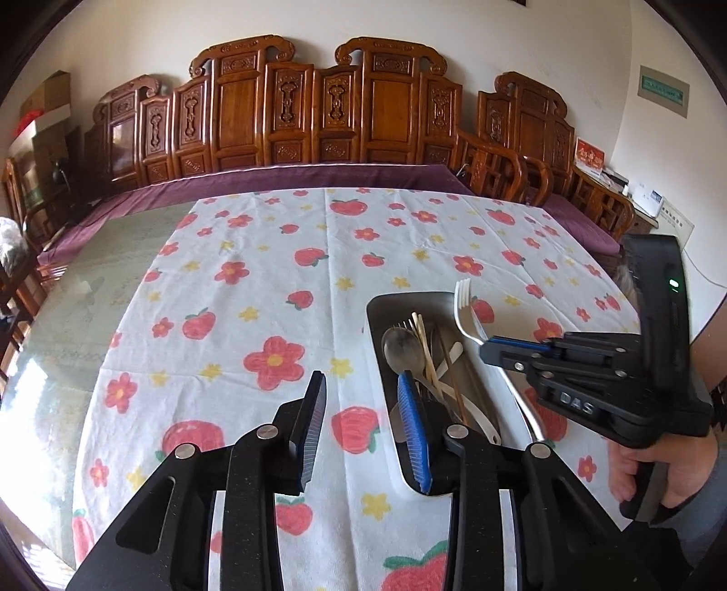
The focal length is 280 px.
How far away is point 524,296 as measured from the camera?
16.04 inches

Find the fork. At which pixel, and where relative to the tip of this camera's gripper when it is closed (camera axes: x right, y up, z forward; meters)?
(467, 313), offset (0.086, 0.031, 0.087)

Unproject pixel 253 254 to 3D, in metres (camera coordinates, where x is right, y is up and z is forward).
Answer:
(-0.180, 0.091, 0.431)

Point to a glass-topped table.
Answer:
[90,281]

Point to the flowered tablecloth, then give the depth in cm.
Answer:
[273,281], 38.8 cm

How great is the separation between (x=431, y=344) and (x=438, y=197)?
47.5 cm

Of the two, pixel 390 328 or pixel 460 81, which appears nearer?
pixel 390 328

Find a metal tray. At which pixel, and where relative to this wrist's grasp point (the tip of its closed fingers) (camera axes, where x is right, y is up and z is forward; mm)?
(377, 318), offset (16, 24, 172)

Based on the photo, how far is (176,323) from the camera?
1.047 ft

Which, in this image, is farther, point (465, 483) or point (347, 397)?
point (347, 397)

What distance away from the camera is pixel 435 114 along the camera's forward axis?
1.054m

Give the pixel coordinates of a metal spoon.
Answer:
(402,349)

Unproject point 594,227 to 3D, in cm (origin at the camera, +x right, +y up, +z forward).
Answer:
(111.8, 39.5, 96.1)

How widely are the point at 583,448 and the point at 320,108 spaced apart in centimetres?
138.8

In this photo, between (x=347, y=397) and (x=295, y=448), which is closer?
(x=295, y=448)

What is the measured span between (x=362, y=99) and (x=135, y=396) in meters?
1.313

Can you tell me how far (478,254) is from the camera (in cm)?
47.7

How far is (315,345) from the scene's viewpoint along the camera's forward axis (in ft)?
1.039

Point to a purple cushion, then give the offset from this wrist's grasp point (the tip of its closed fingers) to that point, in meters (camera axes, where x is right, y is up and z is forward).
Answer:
[291,175], offset (-0.282, 0.561, 0.856)

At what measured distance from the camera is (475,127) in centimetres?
110.9

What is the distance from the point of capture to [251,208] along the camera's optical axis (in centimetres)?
54.8

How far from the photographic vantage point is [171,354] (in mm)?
284

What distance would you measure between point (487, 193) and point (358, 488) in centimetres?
106.7
